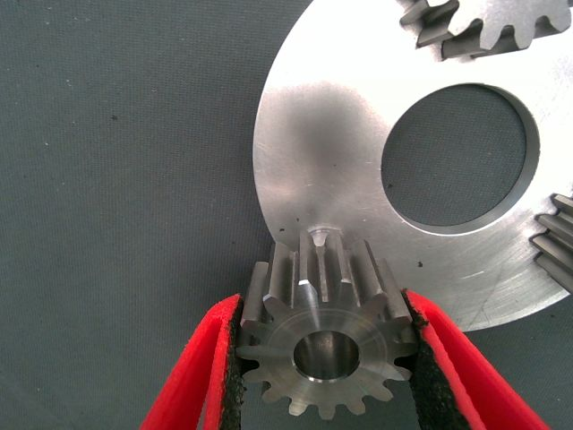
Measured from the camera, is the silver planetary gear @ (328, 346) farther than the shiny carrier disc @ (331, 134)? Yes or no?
no
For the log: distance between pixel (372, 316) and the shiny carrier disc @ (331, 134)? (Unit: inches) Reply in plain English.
From pixel (372, 316) to the shiny carrier disc @ (331, 134) it is 2.4 inches.
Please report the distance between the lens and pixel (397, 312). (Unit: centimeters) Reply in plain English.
Pixel (397, 312) appears at a camera distance of 7.8 centimeters.
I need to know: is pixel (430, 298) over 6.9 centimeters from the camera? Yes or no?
yes
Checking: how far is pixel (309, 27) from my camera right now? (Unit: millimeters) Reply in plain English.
Pixel (309, 27) lies at roughly 100 millimeters from the camera.
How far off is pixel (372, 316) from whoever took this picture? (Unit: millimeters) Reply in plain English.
Along the camera's viewing axis, pixel (372, 316) is 77 millimeters out.
